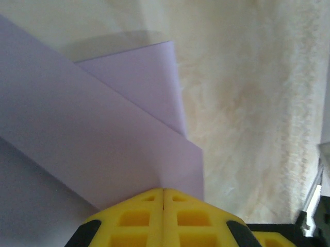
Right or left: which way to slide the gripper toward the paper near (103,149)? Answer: Left.
